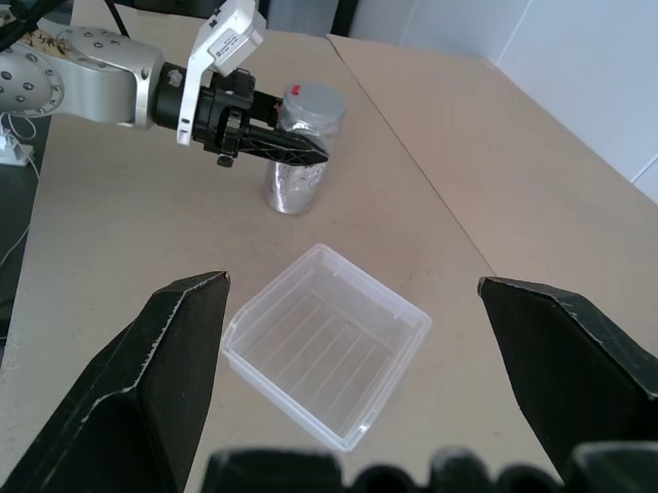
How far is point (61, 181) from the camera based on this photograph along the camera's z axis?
35.4 cm

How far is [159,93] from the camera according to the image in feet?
0.977

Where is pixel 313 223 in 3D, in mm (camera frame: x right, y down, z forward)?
(-11, -23, 400)

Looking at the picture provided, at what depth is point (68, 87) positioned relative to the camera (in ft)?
0.900

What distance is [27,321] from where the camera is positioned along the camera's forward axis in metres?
0.269

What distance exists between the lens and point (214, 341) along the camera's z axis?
0.300 ft

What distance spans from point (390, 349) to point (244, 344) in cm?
11.5

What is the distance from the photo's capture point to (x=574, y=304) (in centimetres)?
7.4

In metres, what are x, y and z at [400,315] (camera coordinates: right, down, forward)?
(0.061, 0.056, 0.327)

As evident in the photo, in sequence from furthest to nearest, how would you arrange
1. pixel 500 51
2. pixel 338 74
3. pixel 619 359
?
pixel 500 51, pixel 338 74, pixel 619 359

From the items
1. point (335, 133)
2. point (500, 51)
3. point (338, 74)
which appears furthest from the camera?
point (500, 51)

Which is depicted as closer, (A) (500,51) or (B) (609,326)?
(B) (609,326)

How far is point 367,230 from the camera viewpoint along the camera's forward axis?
0.411 m

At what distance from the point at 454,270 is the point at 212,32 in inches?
11.66

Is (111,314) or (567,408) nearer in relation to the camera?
(567,408)

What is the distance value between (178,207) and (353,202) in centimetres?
17.7

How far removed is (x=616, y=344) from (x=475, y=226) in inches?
16.53

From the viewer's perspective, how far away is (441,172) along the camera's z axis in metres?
0.525

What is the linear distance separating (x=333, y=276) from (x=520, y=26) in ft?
2.669

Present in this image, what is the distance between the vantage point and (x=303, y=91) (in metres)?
0.330

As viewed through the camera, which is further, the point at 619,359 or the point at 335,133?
the point at 335,133

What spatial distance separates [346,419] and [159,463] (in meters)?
0.226

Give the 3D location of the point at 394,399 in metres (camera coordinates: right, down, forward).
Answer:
(0.050, 0.109, 0.289)
